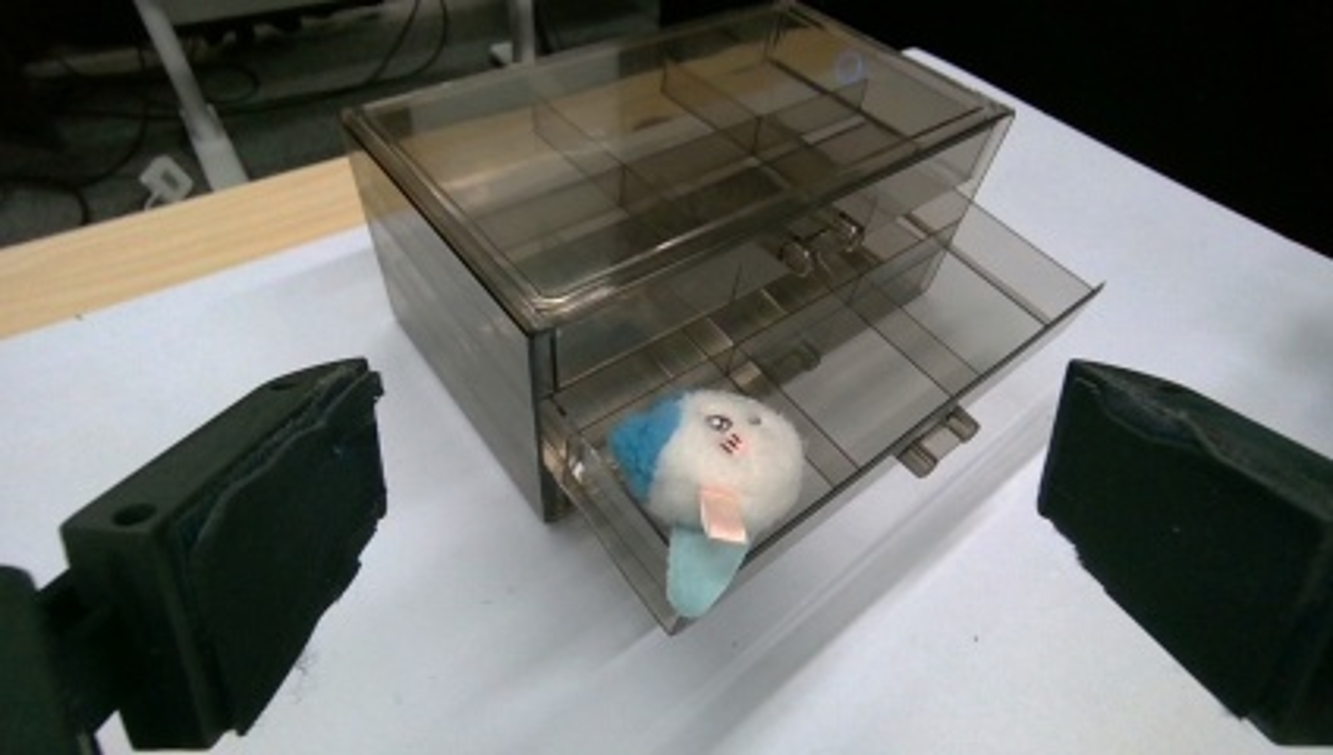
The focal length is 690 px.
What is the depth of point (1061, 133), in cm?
49.6
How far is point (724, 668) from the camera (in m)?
0.227
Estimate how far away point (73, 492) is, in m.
0.247
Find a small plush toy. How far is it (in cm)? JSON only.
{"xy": [705, 451], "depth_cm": 18.9}
